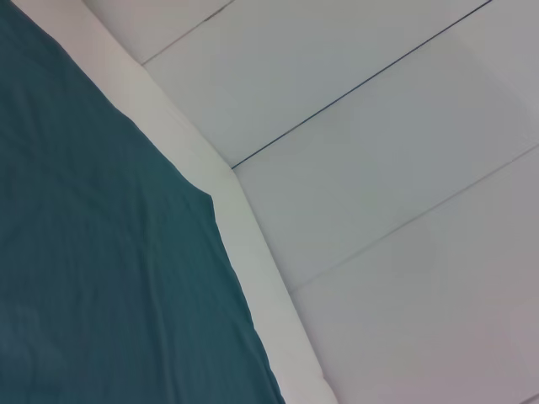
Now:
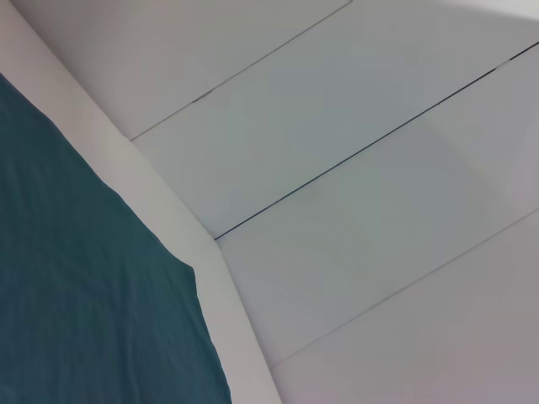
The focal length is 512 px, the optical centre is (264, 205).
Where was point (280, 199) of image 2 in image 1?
[297, 126]
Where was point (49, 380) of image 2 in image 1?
[71, 301]
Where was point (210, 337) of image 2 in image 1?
[230, 262]
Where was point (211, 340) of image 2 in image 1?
[231, 265]
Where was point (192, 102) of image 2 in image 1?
[203, 22]
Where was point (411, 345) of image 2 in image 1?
[430, 268]
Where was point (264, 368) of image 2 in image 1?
[283, 292]
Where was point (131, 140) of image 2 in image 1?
[142, 64]
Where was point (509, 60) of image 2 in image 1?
out of view
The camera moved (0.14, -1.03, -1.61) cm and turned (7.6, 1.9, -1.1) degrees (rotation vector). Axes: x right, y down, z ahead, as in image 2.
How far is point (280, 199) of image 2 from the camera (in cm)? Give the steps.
Match in image 1: (297, 126)
Lens distortion: small
Corrected for the turn = (297, 126) rotated by (-7.6, -1.9, 1.1) degrees = (281, 195)
Shift in y = 195 − 199 = -4 px, too small to triangulate
Depth ≈ 130.8 cm
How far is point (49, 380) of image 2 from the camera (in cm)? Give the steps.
Match in image 1: (71, 301)
Lens distortion: small
Corrected for the turn = (71, 301) rotated by (-7.6, -1.9, 1.1) degrees = (42, 371)
Shift in y = 371 − 380 = -9 px, too small to triangulate
Depth ≈ 35.7 cm
